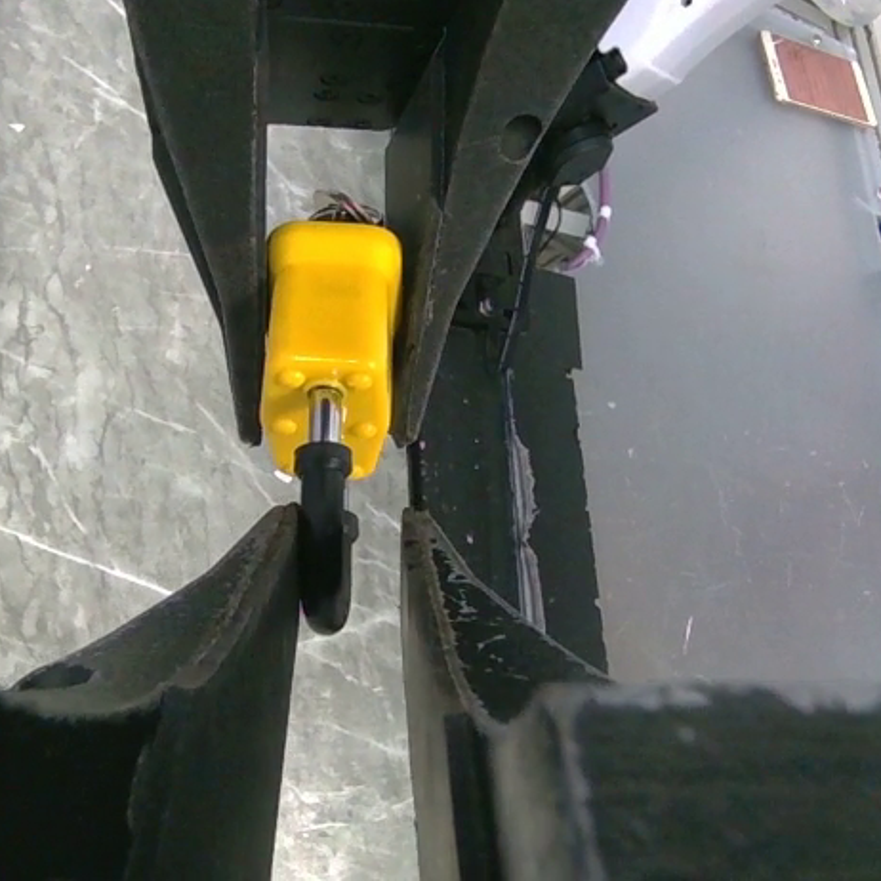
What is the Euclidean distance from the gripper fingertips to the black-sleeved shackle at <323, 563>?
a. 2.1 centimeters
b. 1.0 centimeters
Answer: b.
